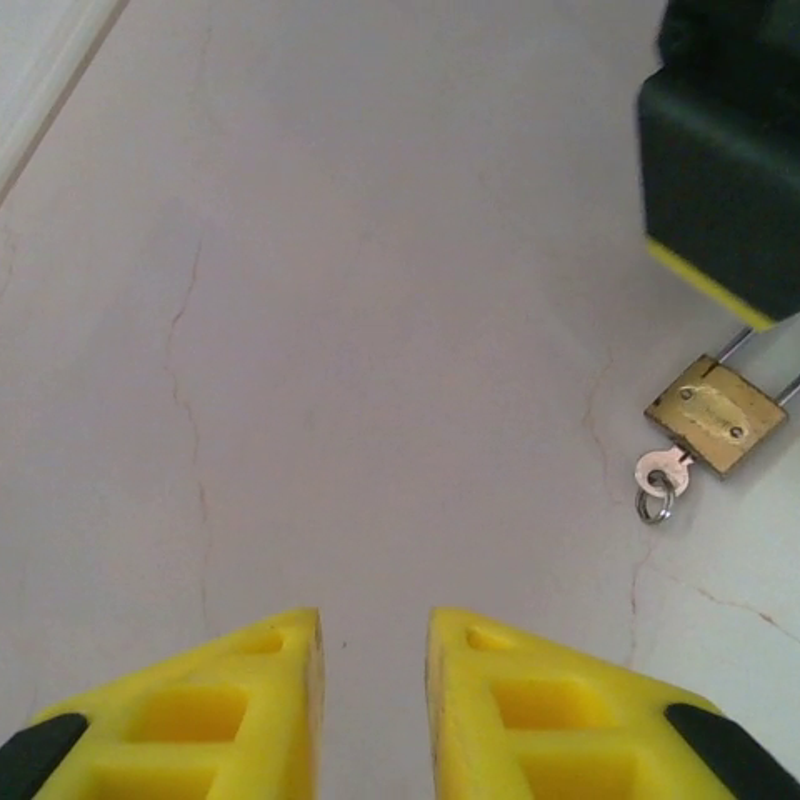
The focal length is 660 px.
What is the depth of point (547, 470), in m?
0.22
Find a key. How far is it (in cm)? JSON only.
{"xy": [670, 462], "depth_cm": 20.4}
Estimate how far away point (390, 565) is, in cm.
23.7
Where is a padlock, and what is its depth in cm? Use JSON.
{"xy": [712, 409], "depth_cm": 19.3}
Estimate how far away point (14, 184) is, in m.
0.46
